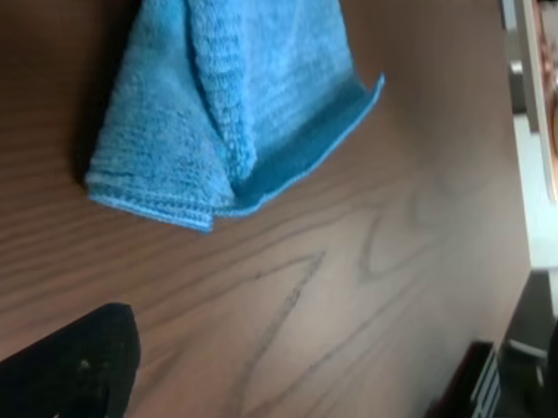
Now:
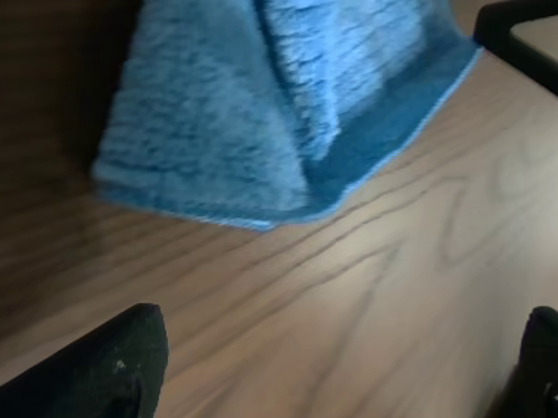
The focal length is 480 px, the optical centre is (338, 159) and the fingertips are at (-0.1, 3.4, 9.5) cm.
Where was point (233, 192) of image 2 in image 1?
[178, 190]
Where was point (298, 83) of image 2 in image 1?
[224, 123]
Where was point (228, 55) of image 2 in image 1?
[173, 103]
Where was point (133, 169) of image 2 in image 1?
[113, 175]
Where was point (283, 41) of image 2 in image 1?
[212, 95]
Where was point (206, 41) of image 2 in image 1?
[158, 95]
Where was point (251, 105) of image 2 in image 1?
[189, 136]
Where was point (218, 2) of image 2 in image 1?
[165, 71]
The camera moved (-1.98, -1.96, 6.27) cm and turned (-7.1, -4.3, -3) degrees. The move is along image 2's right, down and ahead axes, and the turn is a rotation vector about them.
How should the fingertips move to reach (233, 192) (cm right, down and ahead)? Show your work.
In image 1: (178, 190)
Lens distortion: small
Without the rotation = (178, 190) rotated by (7.1, 4.3, 3) degrees = (217, 123)
Shift in y = 123 − 192 = -69 px
Pixels from centre = 123 − 159 = -36 px
Depth = (focal length × move down − pixels from centre × move ahead) / shift = (480 × (-1.96) − (-36) × 6.27) / (-69) = (-940.8 − (-225.72)) / (-69) = -715.08 / (-69) = 10.4 cm
Right of the camera = (x − centre x) × depth / focal length = (233 − 338) × 10.4 / 480 = -2.3 cm
Down from the camera = (y − centre y) × depth / focal length = (192 − 159) × 10.4 / 480 = 0.7 cm
Offset = (right, down, depth) − fingertips = (-2.3, 0.7, 10.4) − (-0.1, 3.4, 9.5) = (-2.2, -2.7, 0.9) cm
Between the fingers? no
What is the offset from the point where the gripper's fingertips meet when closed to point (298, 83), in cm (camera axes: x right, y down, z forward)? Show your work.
In image 1: (224, 123)
Lens distortion: small
Without the rotation = (224, 123) rotated by (7.1, 4.3, 3) degrees = (263, 58)
Shift in x = 263 − 298 = -35 px
Pixels from centre = 263 − 338 = -75 px
Depth = (focal length × move right − pixels from centre × move ahead) / shift = (480 × (-1.98) − (-75) × 6.27) / (-35) = (-950.4 − (-470.25)) / (-35) = -480.15 / (-35) = 13.7 cm
Right of the camera = (x − centre x) × depth / focal length = (298 − 338) × 13.7 / 480 = -1.1 cm
Down from the camera = (y − centre y) × depth / focal length = (83 − 159) × 13.7 / 480 = -2.2 cm
Offset = (right, down, depth) − fingertips = (-1.1, -2.2, 13.7) − (-0.1, 3.4, 9.5) = (-1.0, -5.6, 4.2) cm
Between the fingers? no
